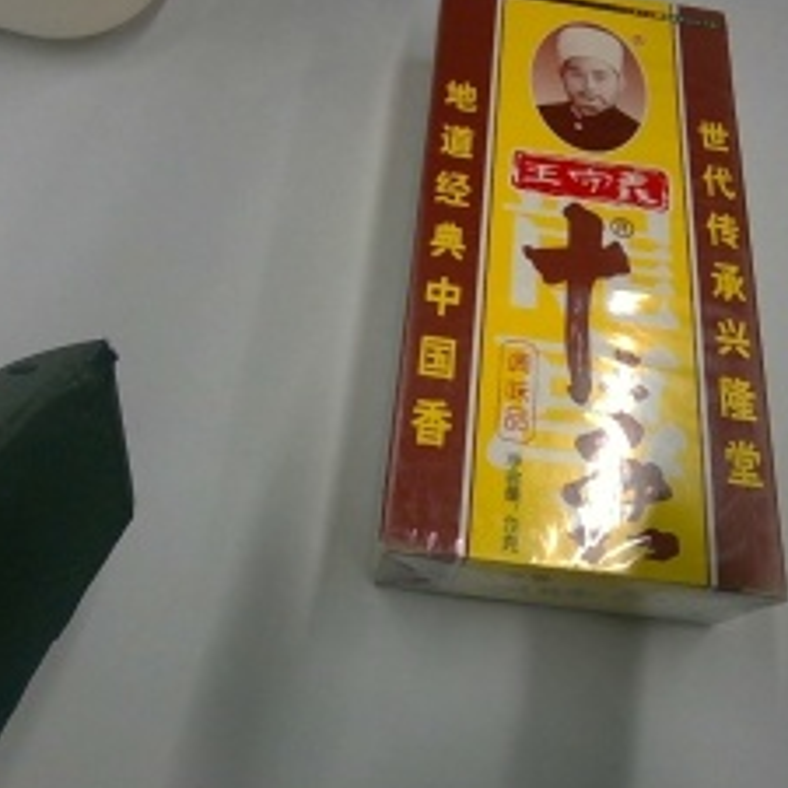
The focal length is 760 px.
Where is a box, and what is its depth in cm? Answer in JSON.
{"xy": [583, 488], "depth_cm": 11.0}
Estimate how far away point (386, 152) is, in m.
0.16
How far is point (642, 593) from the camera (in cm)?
11.2
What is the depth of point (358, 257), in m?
0.15
